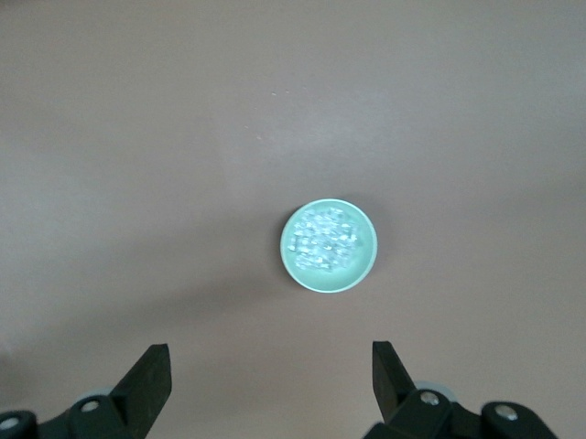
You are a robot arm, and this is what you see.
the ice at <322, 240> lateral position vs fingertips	Right: 5.5 centimeters
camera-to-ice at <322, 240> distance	52.5 centimeters
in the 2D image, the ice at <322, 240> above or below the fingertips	Above
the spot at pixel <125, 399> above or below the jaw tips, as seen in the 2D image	Below
